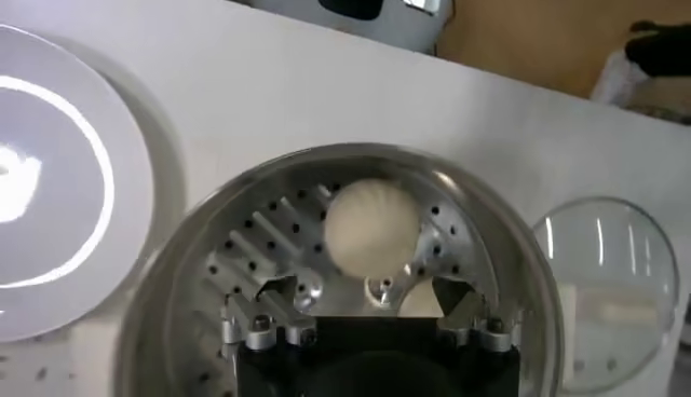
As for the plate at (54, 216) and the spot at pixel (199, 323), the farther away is the plate at (54, 216).
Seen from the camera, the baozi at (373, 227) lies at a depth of 9.9 inches.
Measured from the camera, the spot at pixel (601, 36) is 51.7 inches away.
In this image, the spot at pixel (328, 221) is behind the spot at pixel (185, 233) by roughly 2.3 inches.
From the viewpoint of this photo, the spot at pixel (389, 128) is 17.5 inches away.
